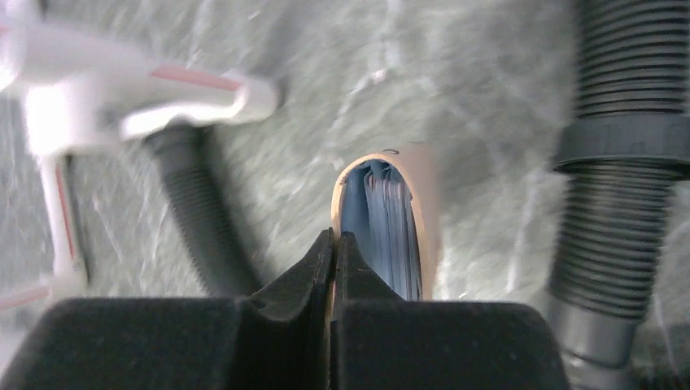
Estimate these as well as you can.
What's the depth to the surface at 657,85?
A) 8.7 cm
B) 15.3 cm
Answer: B) 15.3 cm
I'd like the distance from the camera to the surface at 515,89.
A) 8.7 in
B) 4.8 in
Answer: A) 8.7 in
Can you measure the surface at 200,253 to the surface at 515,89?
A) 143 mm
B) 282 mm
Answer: B) 282 mm
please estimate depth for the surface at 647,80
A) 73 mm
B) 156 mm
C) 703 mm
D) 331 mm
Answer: B) 156 mm
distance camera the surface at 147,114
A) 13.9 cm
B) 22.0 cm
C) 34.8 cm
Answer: C) 34.8 cm
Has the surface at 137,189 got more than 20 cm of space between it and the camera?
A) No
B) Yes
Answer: B) Yes
